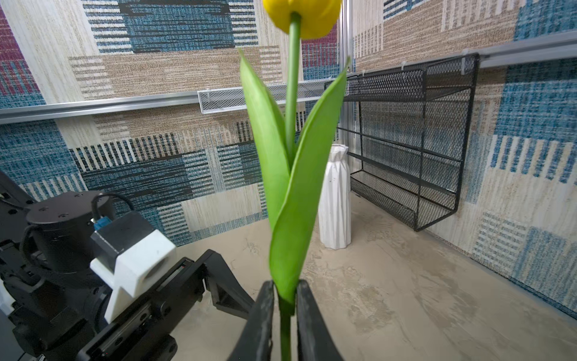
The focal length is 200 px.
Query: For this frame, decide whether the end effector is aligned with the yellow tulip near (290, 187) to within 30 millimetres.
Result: no
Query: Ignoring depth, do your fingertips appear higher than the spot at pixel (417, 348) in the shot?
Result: yes
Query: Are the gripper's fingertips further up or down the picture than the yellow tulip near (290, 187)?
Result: down
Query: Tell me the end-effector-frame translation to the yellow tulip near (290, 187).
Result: 3 millimetres to the right, 49 millimetres up and 7 millimetres forward
